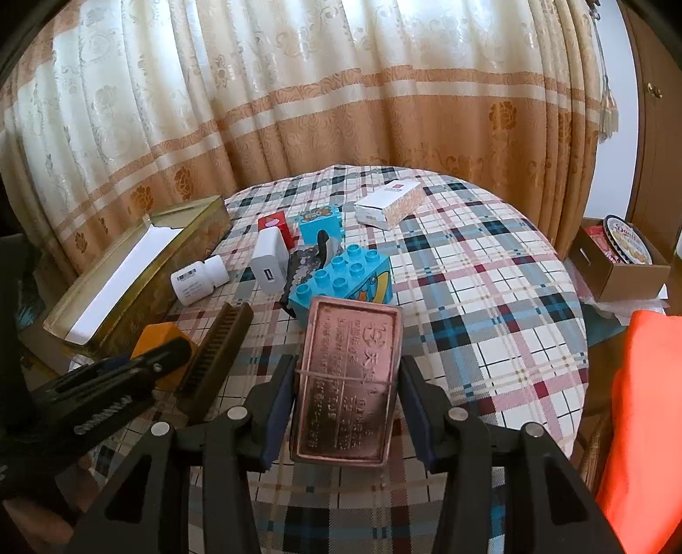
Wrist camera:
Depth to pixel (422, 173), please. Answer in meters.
0.369 meters.
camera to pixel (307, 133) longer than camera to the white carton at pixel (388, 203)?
Yes.
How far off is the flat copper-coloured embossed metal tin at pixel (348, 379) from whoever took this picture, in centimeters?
10.3 centimeters.
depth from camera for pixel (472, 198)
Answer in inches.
10.9 inches.
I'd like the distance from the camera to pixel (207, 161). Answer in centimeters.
53.7 centimeters.
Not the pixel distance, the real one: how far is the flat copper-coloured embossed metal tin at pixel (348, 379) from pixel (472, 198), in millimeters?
267 millimeters.
